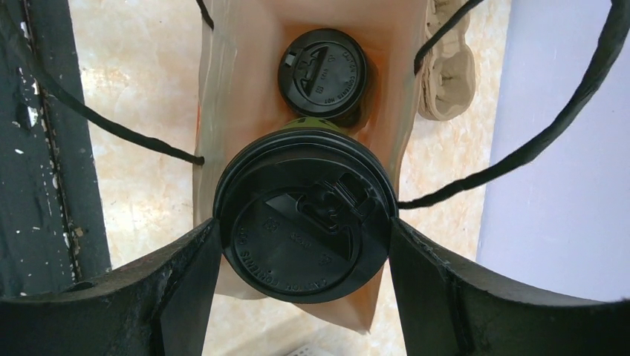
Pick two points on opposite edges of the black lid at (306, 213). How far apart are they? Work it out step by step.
Physical size ≈ 8.0 cm
Endpoints: (284, 130), (329, 300)
Apparent size = √((329 − 284)² + (300 − 130)²) = 176 px
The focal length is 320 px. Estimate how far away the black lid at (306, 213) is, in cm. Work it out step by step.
Depth = focal length × physical size / apparent size = 320 × 8.0 / 176 = 14.5 cm
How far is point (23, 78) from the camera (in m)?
0.294
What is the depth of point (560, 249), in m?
0.599
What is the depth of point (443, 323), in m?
0.086
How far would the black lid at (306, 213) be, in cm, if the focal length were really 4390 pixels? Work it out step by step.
Depth = focal length × physical size / apparent size = 4390 × 8.0 / 176 = 199.5 cm
